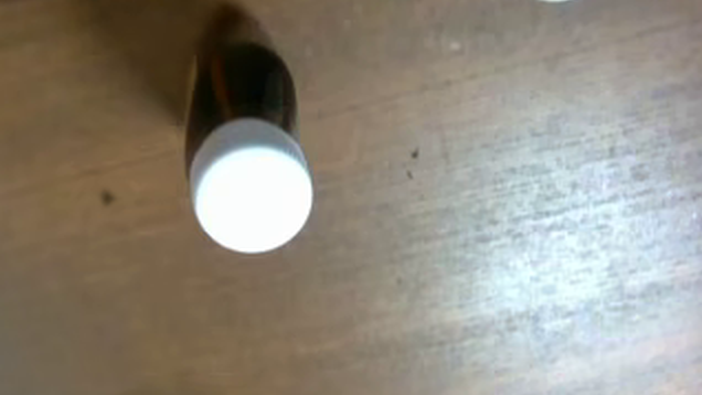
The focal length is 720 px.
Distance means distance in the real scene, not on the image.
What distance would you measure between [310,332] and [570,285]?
117mm

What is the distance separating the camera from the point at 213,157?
0.549 ft

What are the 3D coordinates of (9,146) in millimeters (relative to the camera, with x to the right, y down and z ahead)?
(-134, -20, 263)

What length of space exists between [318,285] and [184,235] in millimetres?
64

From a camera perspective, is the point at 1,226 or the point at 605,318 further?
the point at 605,318

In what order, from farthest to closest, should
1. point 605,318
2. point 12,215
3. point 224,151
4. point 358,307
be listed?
point 605,318 → point 358,307 → point 12,215 → point 224,151

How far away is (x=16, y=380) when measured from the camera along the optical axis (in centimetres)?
30.6

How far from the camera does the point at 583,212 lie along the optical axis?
329 mm

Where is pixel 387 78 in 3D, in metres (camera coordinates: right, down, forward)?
(0.013, -0.046, 0.285)

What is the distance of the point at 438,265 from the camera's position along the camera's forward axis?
0.325 metres

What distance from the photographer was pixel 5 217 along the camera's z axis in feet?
0.899

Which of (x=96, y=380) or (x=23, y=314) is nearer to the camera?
(x=23, y=314)

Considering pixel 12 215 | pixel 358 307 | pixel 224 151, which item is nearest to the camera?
pixel 224 151

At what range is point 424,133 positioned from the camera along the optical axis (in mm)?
298

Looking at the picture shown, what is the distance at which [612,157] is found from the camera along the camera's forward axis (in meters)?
0.320

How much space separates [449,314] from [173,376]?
0.128 m

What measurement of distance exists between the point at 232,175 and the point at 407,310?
181 mm

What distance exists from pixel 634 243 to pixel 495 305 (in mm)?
64

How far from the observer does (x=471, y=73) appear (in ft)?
0.958

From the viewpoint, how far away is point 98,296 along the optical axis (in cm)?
29.7

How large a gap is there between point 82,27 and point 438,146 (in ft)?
0.484

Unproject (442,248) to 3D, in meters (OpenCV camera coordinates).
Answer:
(0.038, 0.022, 0.322)

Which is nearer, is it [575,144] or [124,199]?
[124,199]
